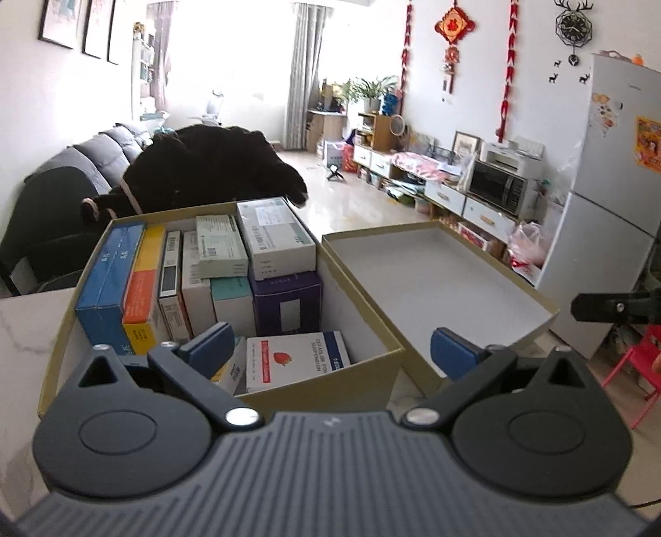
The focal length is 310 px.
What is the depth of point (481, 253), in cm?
48.7
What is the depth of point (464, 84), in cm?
215.8
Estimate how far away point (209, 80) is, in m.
3.722
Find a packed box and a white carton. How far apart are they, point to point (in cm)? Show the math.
Packed box: pixel (288, 302), depth ~ 29.0 cm
White carton: pixel (281, 360), depth ~ 23.8 cm
Offset in the image plane ~ 4.1 cm
Depth offset = 29.0 - 23.8 = 5.2 cm
Total distance = sqrt(offset in the image plane**2 + depth offset**2) = sqrt(4.1**2 + 5.2**2) = 6.6 cm
